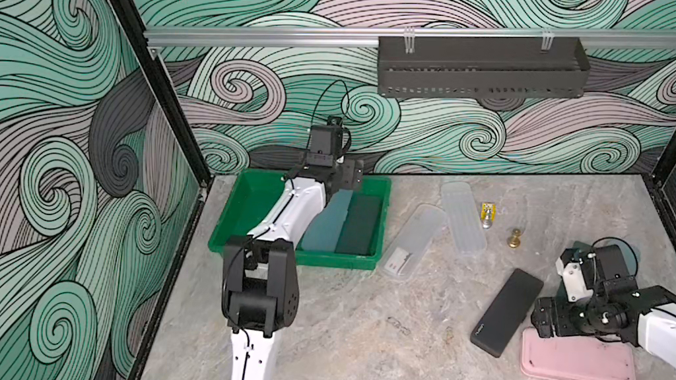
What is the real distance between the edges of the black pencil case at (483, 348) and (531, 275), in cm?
19.2
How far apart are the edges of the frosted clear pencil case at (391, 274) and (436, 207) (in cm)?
21.0
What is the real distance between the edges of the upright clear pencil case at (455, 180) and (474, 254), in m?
0.21
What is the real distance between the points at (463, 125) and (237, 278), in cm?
70.7
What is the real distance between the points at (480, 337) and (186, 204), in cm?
79.0
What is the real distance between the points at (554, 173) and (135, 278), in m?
1.01
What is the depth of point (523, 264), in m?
1.07
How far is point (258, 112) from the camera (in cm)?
113.2
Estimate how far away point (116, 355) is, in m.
0.91
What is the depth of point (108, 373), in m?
0.89
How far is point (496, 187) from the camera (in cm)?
122.4
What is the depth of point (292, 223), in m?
0.71
